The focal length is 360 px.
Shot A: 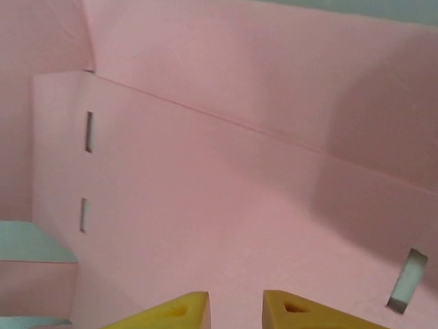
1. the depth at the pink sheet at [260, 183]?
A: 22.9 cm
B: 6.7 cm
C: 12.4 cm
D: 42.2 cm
C
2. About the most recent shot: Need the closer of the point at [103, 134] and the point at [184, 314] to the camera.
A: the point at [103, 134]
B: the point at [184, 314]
B
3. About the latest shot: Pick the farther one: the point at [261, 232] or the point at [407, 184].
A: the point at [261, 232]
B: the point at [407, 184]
A
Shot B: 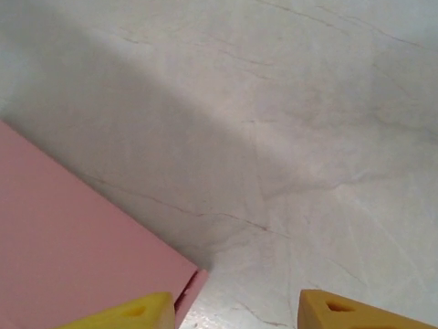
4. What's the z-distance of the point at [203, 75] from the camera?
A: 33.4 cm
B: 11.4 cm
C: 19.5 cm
C
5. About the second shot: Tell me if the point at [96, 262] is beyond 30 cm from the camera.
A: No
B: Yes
A
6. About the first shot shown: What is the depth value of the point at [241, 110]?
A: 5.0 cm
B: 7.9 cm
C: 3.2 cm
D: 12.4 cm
D
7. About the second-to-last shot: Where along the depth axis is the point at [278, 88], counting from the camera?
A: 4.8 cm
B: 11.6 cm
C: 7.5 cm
B
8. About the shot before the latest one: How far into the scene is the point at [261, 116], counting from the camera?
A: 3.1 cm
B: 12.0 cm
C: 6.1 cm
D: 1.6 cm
B
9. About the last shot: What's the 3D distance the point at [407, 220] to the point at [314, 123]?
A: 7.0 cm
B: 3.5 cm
A
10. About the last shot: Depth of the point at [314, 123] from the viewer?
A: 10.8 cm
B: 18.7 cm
B
